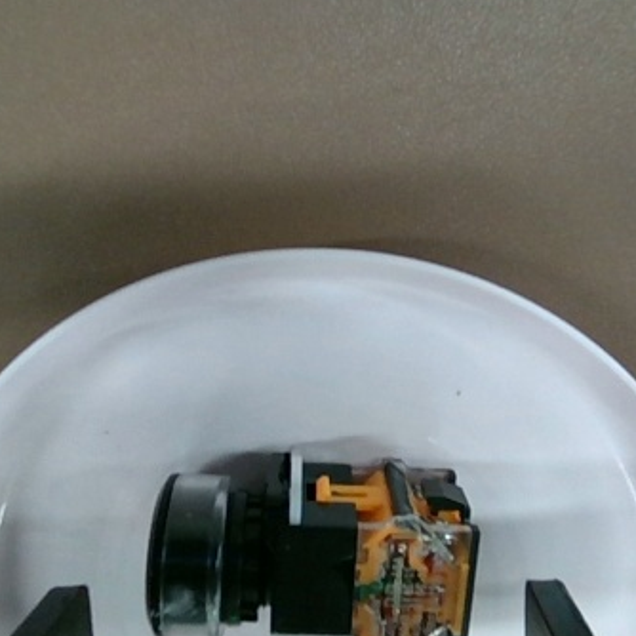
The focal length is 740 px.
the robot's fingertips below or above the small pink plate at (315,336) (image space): Below.
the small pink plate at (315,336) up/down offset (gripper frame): 5.8 cm up.
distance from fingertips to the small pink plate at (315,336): 5.8 cm.
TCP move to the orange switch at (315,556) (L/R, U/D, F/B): 0.2 cm right, 1.6 cm up, 1.4 cm back.
